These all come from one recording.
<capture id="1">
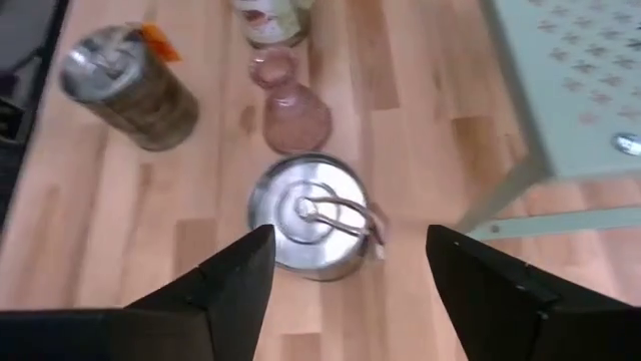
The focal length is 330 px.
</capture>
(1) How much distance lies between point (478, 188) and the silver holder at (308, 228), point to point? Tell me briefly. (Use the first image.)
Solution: They're about 16.5 centimeters apart.
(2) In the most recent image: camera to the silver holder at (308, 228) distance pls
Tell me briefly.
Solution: That's 19.6 centimeters.
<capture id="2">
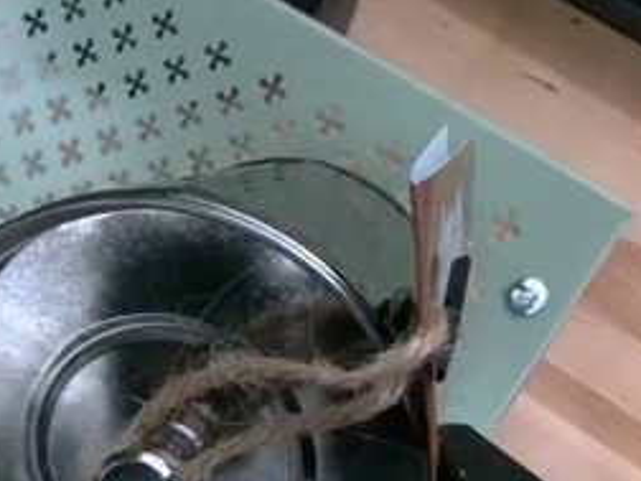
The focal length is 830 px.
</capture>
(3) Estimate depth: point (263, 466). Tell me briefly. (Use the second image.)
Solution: About 12.7 centimeters.
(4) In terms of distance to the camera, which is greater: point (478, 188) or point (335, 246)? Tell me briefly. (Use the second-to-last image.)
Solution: Point (478, 188) lies farther out.
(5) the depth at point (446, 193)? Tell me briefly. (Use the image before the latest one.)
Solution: It's roughly 28.0 centimeters from the lens.
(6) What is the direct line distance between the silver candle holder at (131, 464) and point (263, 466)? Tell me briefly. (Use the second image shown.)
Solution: Around 2.0 centimeters, point to point.
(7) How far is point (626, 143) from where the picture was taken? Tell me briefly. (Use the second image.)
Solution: It's about 32.4 centimeters away.
